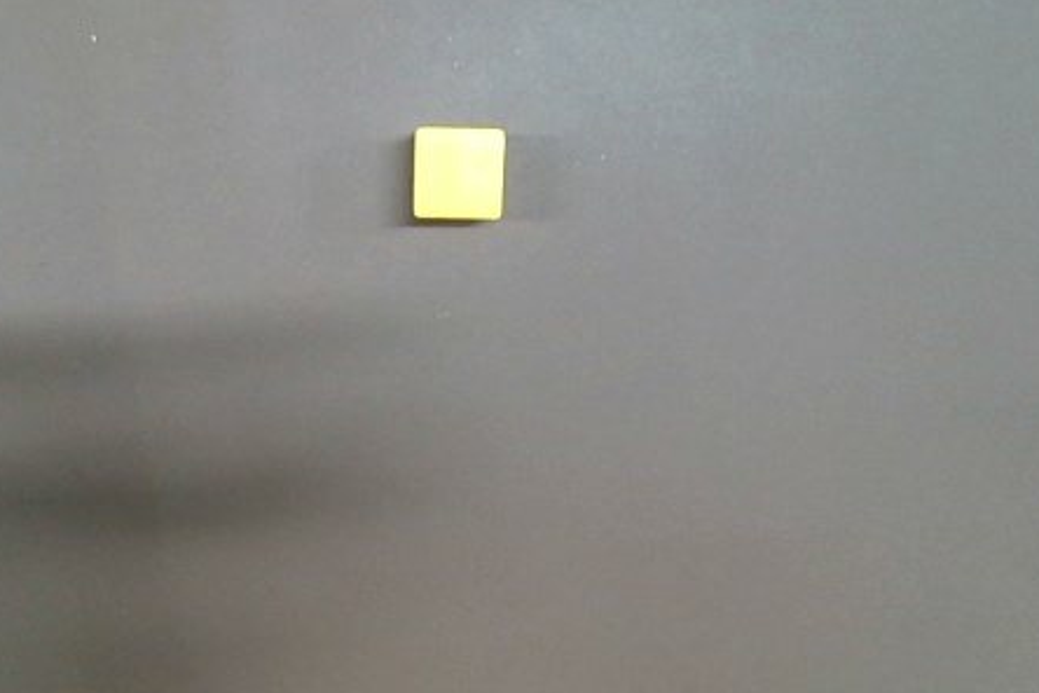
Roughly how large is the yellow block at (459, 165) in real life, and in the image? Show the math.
Physical size ≈ 5.1 cm
Edge pixels: (459, 127), (459, 218)
Size in the image = 218 - 127 = 91 px
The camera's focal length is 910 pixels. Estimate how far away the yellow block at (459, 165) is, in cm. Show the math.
Depth = focal length * physical size / size in the image = 910 * 5.1 / 91 = 51.0 cm
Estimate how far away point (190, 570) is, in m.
0.619
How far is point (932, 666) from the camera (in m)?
0.631
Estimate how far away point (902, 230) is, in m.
0.561
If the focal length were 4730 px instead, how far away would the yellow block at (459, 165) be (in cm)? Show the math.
Depth = focal length * physical size / size in the image = 4730 * 5.1 / 91 = 265.1 cm
